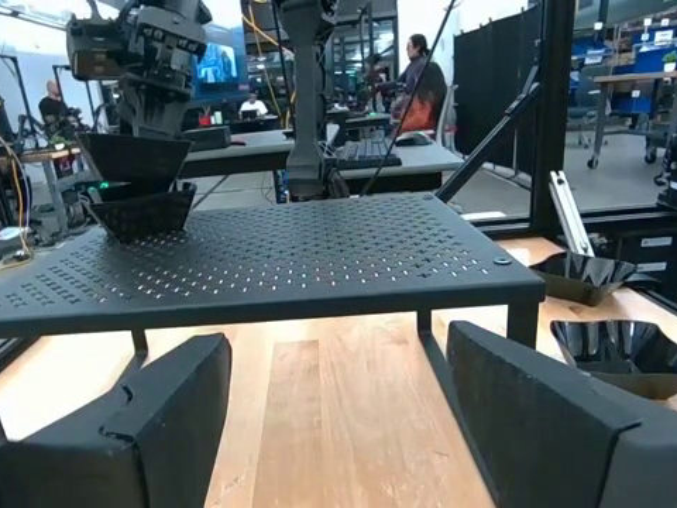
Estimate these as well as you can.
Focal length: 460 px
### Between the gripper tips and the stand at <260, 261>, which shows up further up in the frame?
the stand at <260, 261>

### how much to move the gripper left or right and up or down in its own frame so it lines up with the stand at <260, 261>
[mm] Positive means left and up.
32, -48

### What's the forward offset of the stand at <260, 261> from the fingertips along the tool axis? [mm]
183

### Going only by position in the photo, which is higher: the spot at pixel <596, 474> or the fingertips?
the fingertips

